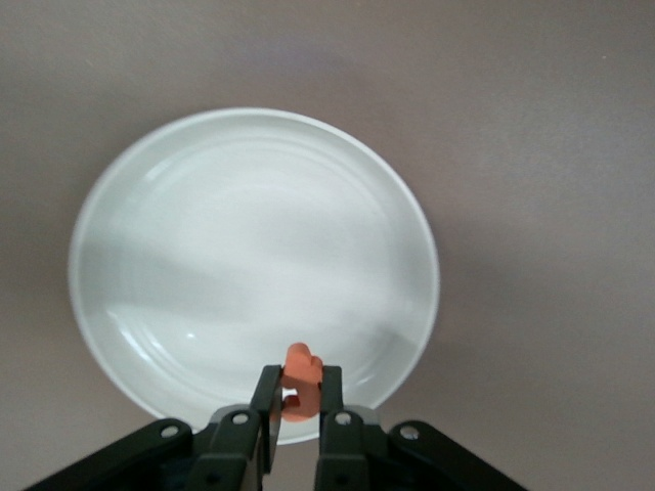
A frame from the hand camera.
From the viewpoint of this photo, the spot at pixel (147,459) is 9.9 cm away.
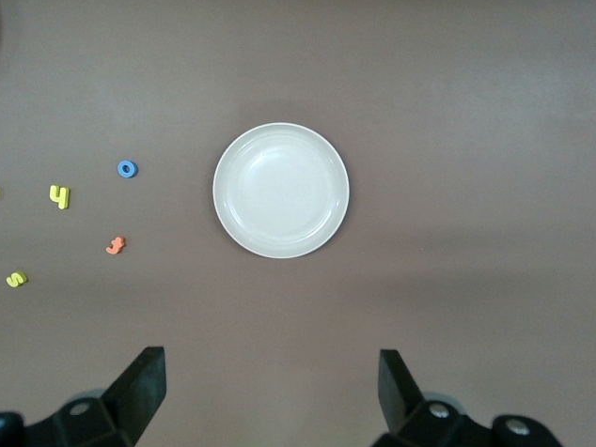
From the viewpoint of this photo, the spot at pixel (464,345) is 59.6 cm away.
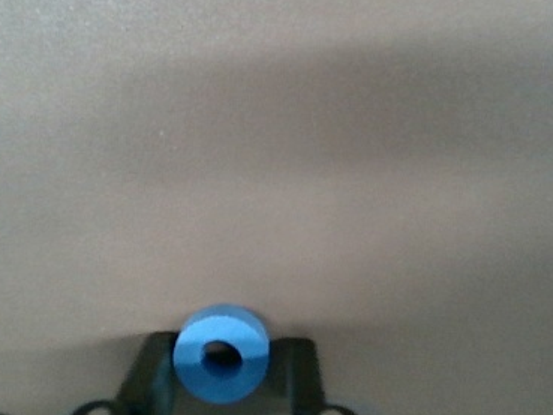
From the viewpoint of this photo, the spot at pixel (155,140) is 14.5 cm away.
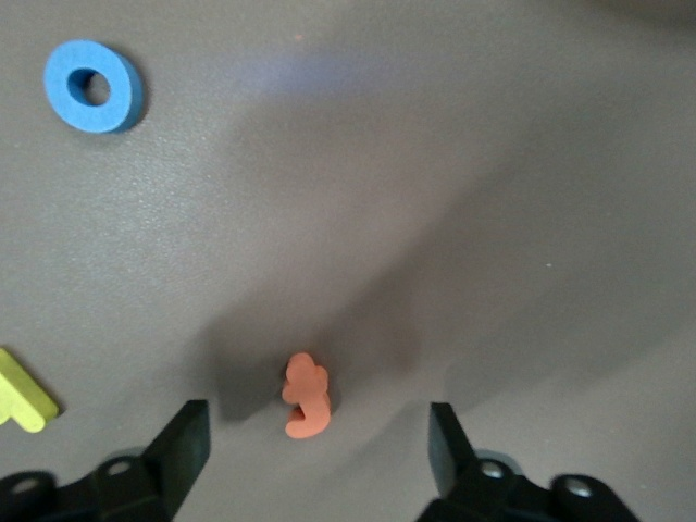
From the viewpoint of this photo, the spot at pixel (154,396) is 15.6 cm away.
